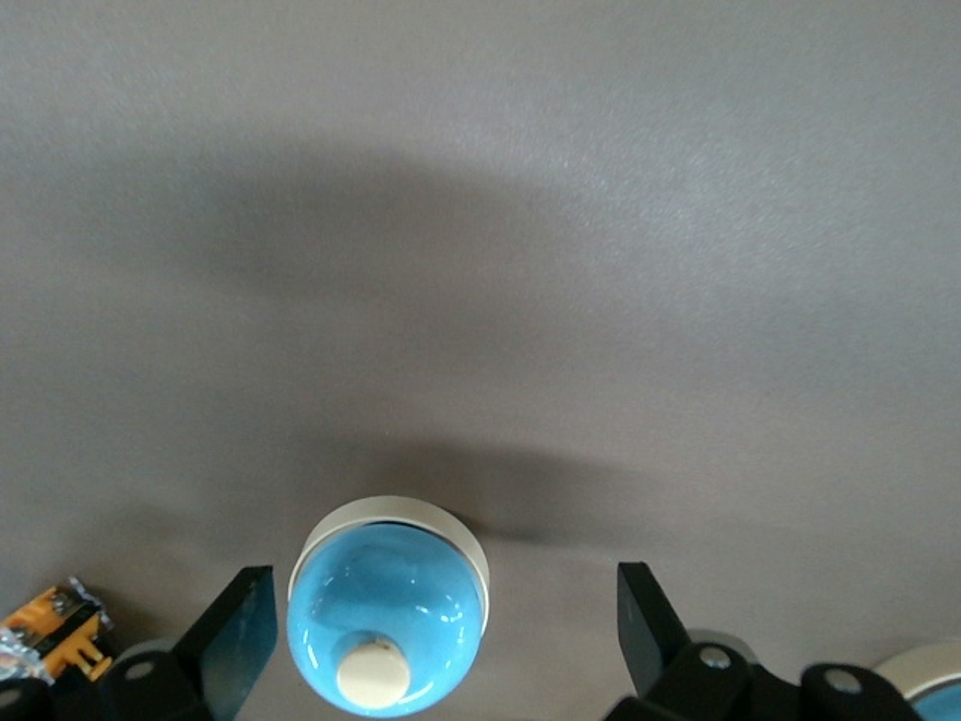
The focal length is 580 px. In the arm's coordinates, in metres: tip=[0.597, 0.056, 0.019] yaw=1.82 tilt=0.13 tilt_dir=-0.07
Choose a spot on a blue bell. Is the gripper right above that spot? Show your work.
Blue bell: at (388, 625)
Where the gripper would land: (445, 574)
Error right in the image ~ -0.014 m
Error up in the image ~ -0.008 m
Image right, in the arm's axes = (cos(yaw), sin(yaw)) = (cos(1.82), sin(1.82)) = (-0.247, 0.969)
Image up, in the arm's axes = (-sin(yaw), cos(yaw)) = (-0.969, -0.247)
Move = error right * image right + error up * image up = -0.014 * (-0.247, 0.969) + (-0.008) * (-0.969, -0.247) = (0.011, -0.012) m
Target = tip + move = (0.597, 0.056) + (0.011, -0.012) = (0.608, 0.044) m
Distance to move = sqrt(0.011**2 + (-0.012)**2) = 0.016 m
Lined up (within 0.02 m)? 0.016 < 0.02, so yes
